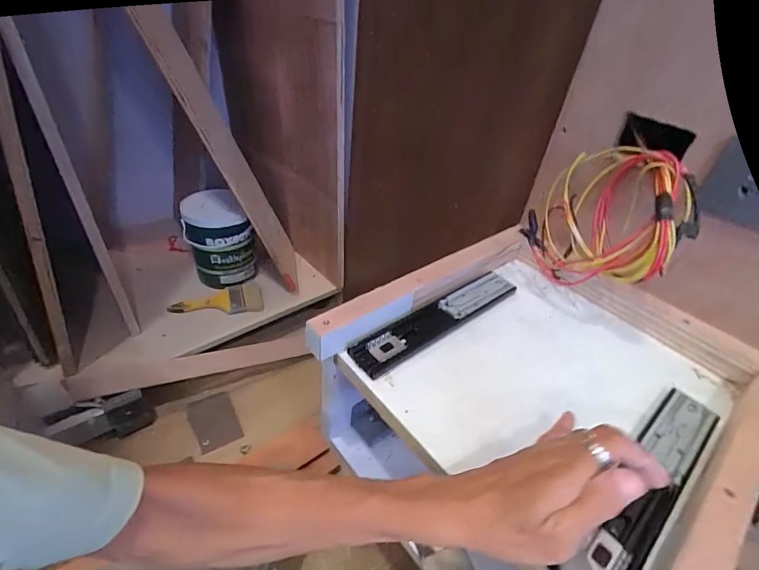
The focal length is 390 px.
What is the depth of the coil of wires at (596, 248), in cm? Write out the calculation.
Endpoints: (520, 229), (699, 229)
Physical size ≈ 21.6 cm
Apparent size = 699 - 520 = 179 px
Distance = focal length × physical size / apparent size = 390 × 21.6 / 179 = 47.1 cm
